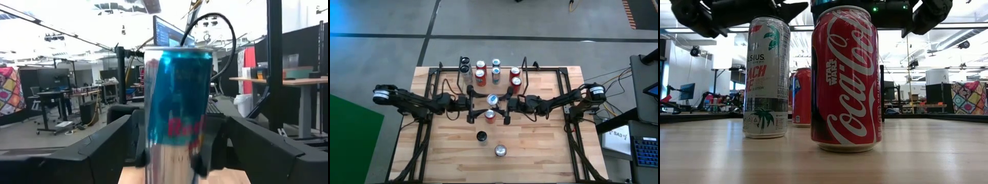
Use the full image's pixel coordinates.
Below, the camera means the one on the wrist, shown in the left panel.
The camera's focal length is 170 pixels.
Operator: Depth estimate for the can at [176, 102], please. Measure in cm. Roughly is fine. Digits only.
Robot: 11
